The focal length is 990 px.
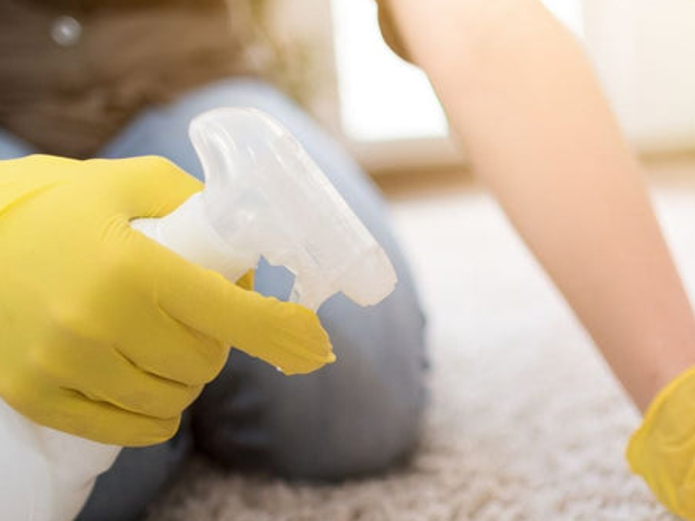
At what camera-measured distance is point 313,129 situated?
2.82ft

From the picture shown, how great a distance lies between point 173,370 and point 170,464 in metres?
0.27

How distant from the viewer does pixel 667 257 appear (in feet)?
1.80

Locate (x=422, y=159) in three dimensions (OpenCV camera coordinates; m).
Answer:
(0.20, -0.27, 2.67)

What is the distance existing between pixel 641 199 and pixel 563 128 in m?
0.06

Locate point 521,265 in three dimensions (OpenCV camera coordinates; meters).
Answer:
(0.26, 0.01, 1.46)

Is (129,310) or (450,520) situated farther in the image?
(450,520)

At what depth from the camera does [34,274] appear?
1.36 ft

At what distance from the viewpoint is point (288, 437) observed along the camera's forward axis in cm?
69

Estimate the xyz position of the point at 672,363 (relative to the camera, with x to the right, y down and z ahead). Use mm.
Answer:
(179, 56, 527)

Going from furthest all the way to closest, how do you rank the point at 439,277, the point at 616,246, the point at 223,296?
1. the point at 439,277
2. the point at 616,246
3. the point at 223,296

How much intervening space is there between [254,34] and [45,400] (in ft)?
5.98

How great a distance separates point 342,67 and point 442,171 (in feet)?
1.27

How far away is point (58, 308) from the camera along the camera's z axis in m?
0.41

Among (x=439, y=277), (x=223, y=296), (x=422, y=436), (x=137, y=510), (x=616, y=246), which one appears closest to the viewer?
(x=223, y=296)

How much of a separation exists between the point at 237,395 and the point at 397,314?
5.1 inches

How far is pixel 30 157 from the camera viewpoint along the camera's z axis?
1.49 feet

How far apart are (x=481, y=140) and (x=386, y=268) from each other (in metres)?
0.20

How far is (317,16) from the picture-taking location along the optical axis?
2454 millimetres

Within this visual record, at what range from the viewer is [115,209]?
1.39 ft

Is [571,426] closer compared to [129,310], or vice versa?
[129,310]

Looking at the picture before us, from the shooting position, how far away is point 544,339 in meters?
1.04
